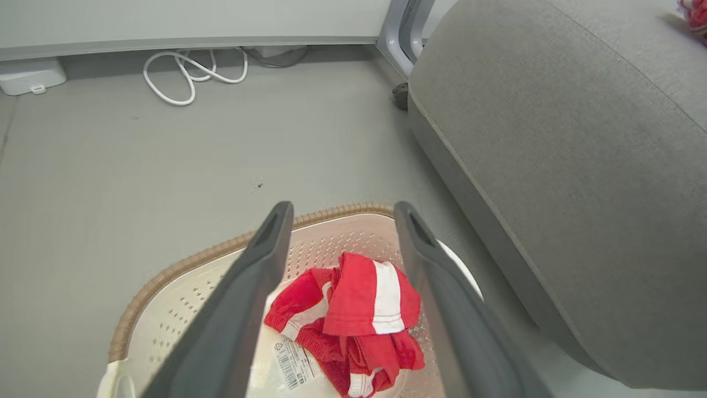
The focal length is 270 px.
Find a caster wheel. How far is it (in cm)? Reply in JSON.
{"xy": [399, 100], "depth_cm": 65.0}
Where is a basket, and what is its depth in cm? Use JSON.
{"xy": [347, 228], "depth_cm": 30.3}
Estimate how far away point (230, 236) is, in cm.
39.6
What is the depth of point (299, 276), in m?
0.33
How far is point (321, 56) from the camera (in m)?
0.70
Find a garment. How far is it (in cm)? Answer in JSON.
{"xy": [344, 310], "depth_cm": 25.2}
